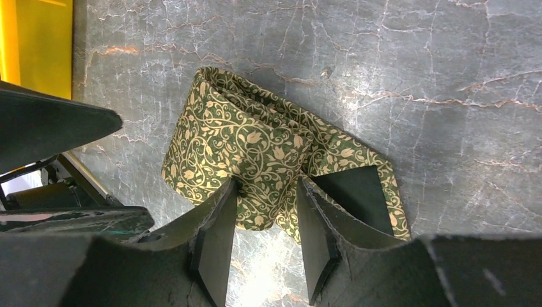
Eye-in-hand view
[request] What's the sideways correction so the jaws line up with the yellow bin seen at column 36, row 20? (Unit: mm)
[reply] Measured sideways from the fingers, the position of the yellow bin seen at column 36, row 20 is 220 mm left.
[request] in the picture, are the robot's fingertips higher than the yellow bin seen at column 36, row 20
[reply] No.
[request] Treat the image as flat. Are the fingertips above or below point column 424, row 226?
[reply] The fingertips appear above point column 424, row 226 in the image.
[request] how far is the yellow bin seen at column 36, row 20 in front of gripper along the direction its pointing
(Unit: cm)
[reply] The yellow bin seen at column 36, row 20 lies ahead of the gripper tips, along the gripper axis, by 18 cm.
